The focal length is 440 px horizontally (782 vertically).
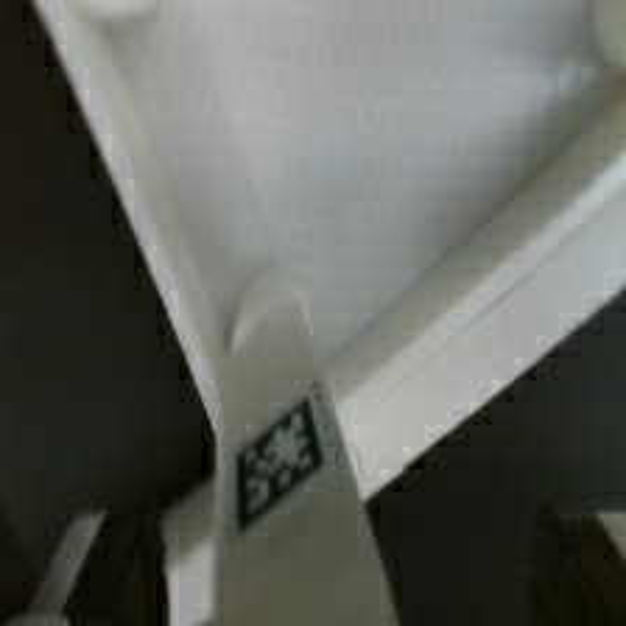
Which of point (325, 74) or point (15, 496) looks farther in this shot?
point (15, 496)

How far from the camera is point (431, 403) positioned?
0.572ft

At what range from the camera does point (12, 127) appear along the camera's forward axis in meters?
0.17

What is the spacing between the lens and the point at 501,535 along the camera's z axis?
0.22 metres

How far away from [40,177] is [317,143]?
108 millimetres

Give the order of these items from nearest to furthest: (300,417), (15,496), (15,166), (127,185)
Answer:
(300,417) < (127,185) < (15,166) < (15,496)

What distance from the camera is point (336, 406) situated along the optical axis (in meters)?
0.17

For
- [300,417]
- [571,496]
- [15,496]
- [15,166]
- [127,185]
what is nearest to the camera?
[300,417]

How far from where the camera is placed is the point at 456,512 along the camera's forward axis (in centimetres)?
21.9

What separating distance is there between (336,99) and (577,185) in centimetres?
9.3

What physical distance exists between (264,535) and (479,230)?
0.429 feet

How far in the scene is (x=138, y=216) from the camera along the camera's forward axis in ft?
0.49

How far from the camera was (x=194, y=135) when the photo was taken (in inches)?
6.74

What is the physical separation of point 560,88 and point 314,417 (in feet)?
0.45

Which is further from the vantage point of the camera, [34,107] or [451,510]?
[451,510]

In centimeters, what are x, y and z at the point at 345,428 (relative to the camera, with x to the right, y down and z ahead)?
(1.1, 2.7, 17.4)

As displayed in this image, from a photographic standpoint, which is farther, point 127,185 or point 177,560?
point 177,560

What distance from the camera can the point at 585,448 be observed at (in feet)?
0.72

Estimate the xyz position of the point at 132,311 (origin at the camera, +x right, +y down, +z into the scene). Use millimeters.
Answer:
(-77, 1, 185)

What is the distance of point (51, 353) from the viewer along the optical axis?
18.6 centimetres

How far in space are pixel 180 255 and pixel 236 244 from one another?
23 mm

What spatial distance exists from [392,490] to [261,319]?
0.09 meters

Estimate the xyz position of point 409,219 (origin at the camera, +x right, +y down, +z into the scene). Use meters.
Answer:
(0.039, -0.021, 0.185)
